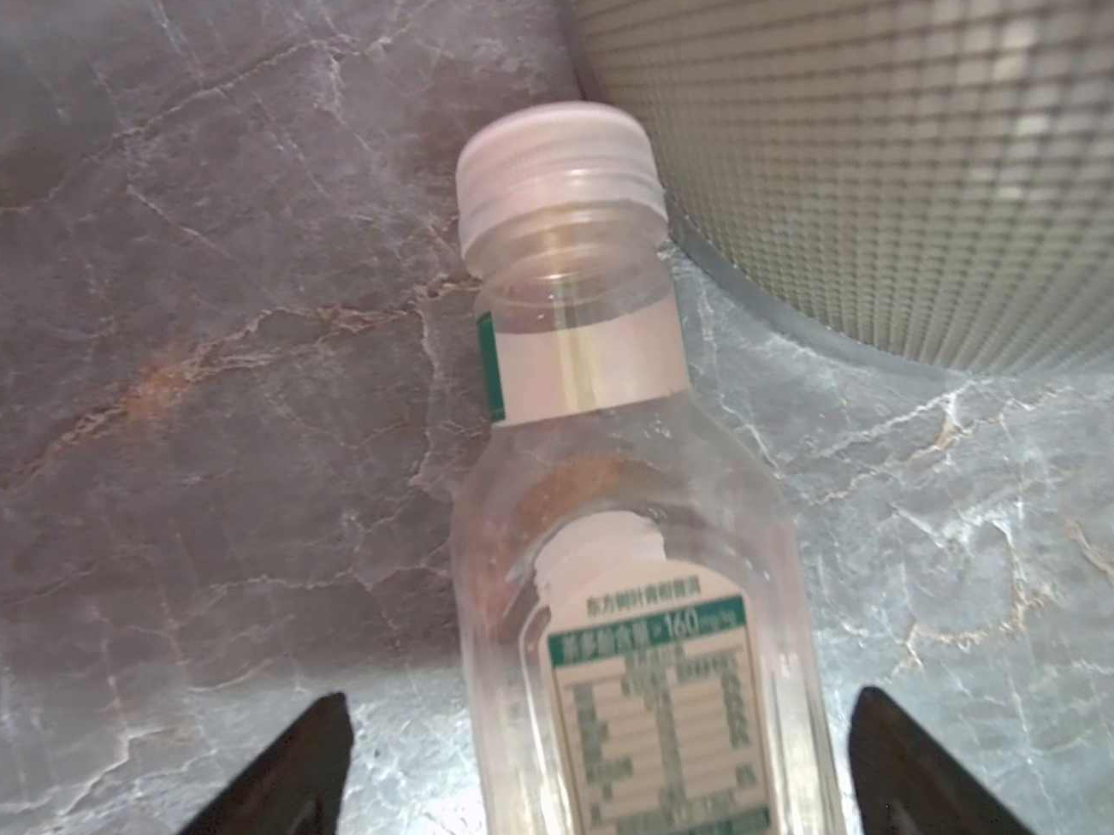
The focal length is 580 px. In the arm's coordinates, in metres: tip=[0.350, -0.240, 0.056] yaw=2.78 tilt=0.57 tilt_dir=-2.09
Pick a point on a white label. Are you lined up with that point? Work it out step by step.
White label: at (648, 653)
Going straight down, the gripper lands at: (594, 729)
Error right in the image: about 0.006 m
Error up in the image: about 0.015 m
Image right, in the arm's axes = (cos(yaw), sin(yaw)) = (cos(2.78), sin(2.78)) = (-0.935, 0.354)
Image up, in the arm's axes = (-sin(yaw), cos(yaw)) = (-0.354, -0.935)
Move = error right * image right + error up * image up = 0.006 * (-0.935, 0.354) + 0.015 * (-0.354, -0.935) = (-0.011, -0.012) m
Goal = tip + move = (0.350, -0.240) + (-0.011, -0.012) = (0.339, -0.252) m
Length of the move = sqrt((-0.011)^2 + (-0.012)^2) = 0.016 m
Lined up (within 0.02 m)? 0.016 < 0.02, so yes
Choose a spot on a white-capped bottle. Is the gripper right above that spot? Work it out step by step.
White-capped bottle: at (625, 567)
Going straight down, the gripper lands at: (594, 729)
Error right in the image: about 0.003 m
Error up in the image: about 0.027 m
Image right, in the arm's axes = (cos(yaw), sin(yaw)) = (cos(2.78), sin(2.78)) = (-0.935, 0.354)
Image up, in the arm's axes = (-sin(yaw), cos(yaw)) = (-0.354, -0.935)
Move = error right * image right + error up * image up = 0.003 * (-0.935, 0.354) + 0.027 * (-0.354, -0.935) = (-0.012, -0.024) m
Goal = tip + move = (0.350, -0.240) + (-0.012, -0.024) = (0.338, -0.264) m
Length of the move = sqrt((-0.012)^2 + (-0.024)^2) = 0.027 m
Lined up (within 0.02 m)? 0.027 >= 0.02, so no
